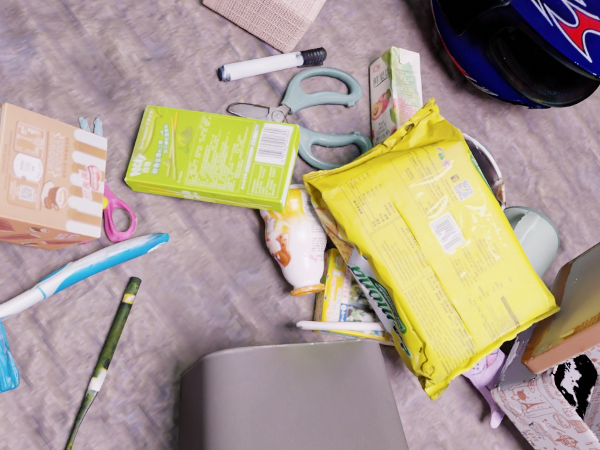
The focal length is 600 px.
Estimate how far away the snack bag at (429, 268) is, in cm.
57.1
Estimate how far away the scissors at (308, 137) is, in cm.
67.4
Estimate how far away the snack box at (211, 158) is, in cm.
58.8
